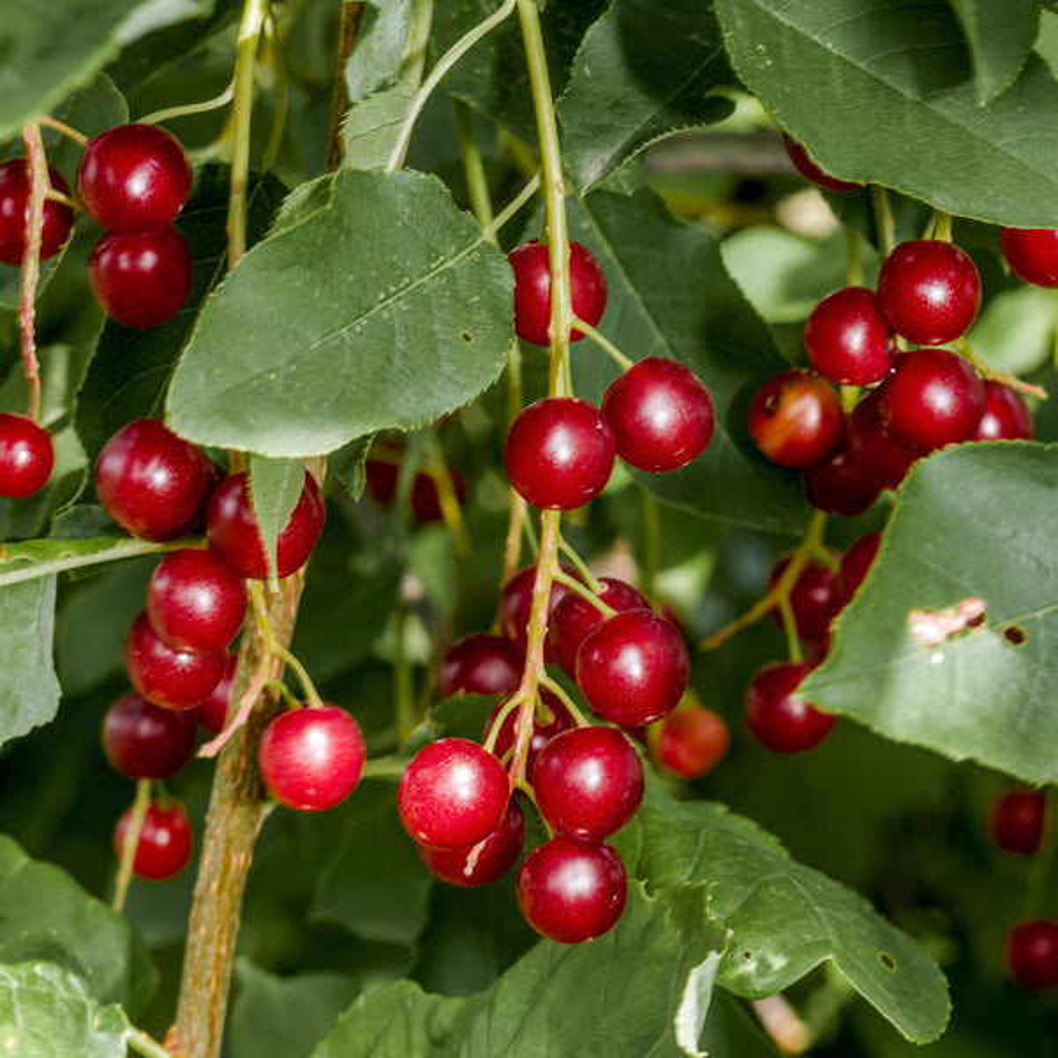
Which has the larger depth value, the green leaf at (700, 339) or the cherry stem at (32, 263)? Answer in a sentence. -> That would be the green leaf.
